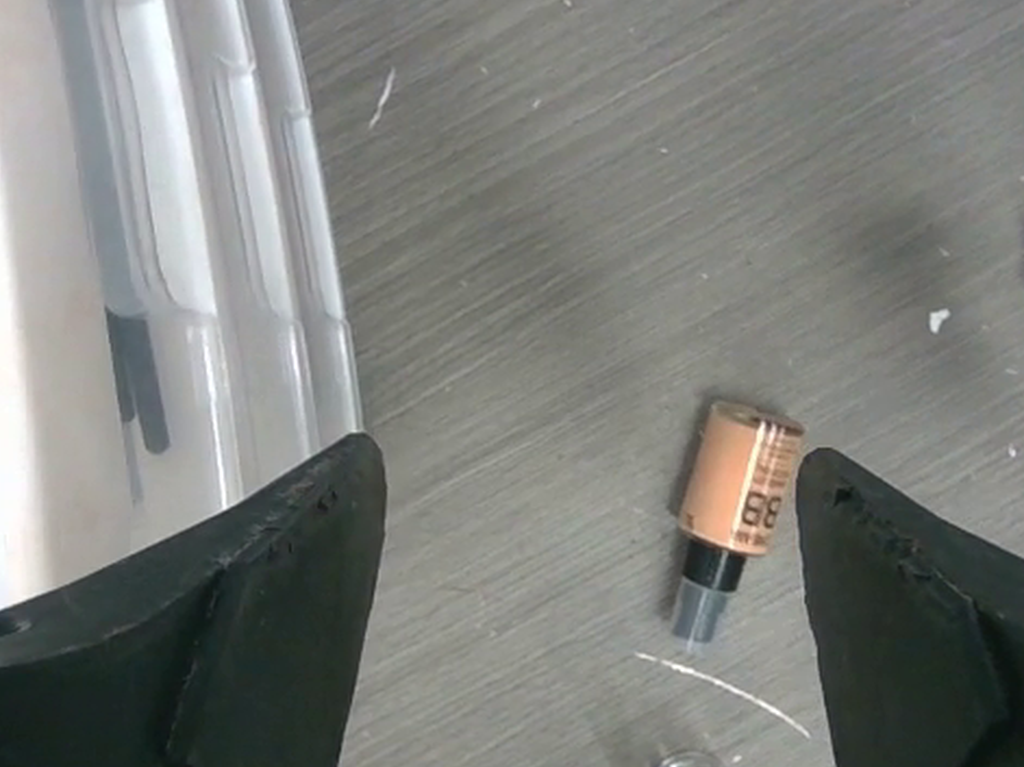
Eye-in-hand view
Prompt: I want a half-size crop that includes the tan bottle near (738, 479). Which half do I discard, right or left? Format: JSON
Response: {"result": "left"}

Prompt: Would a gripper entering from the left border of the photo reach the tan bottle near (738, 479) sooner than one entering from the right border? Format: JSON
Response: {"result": "no"}

